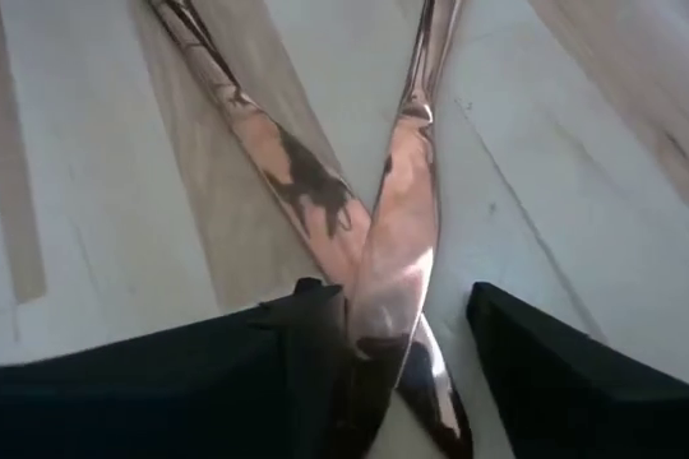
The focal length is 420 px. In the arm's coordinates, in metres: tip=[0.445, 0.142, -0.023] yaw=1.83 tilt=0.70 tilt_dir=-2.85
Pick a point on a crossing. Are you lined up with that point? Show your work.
Crossing: at (384, 276)
Spot straight below the gripper: (414, 302)
Gap right in the image ≈ -0.007 m
Gap up in the image ≈ 0.003 m
Image right, in the arm's axes = (cos(yaw), sin(yaw)) = (cos(1.83), sin(1.83)) = (-0.256, 0.967)
Image up, in the arm's axes = (-sin(yaw), cos(yaw)) = (-0.967, -0.256)
Move = gap right × image right + gap up × image up = -0.007 × (-0.256, 0.967) + 0.003 × (-0.967, -0.256) = (-0.001, -0.008) m
Goal = tip + move = (0.445, 0.142) + (-0.001, -0.008) = (0.444, 0.134) m
Length of the move = √((-0.001)² + (-0.008)²) = 0.008 m
Lined up (within 0.02 m)? 0.008 < 0.02, so yes
